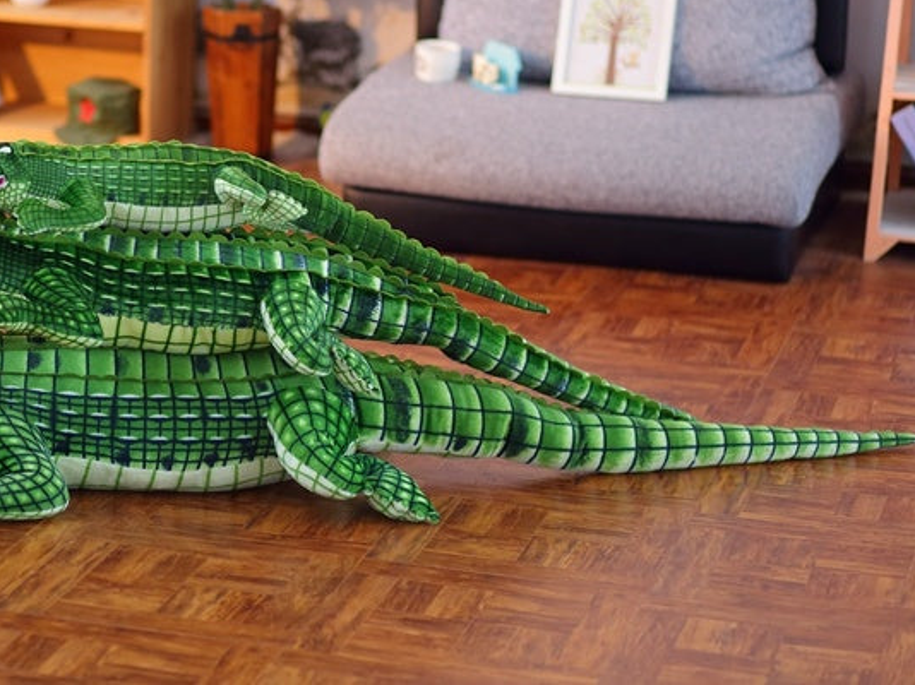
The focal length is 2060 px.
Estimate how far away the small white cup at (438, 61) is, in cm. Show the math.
Opposite edges: (413, 61), (462, 61)
True span: about 11.9 cm
Span in pixels = 462 - 413 = 49 px
Depth = focal length * true span / span in pixels = 2060 * 11.9 / 49 = 500.3 cm
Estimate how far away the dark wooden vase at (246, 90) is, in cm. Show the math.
Opposite edges: (248, 4), (255, 156)
True span: about 39.1 cm
Span in pixels = sqrt((255 - 248)^2 + (156 - 4)^2) = 152 px
Depth = focal length * true span / span in pixels = 2060 * 39.1 / 152 = 529.9 cm
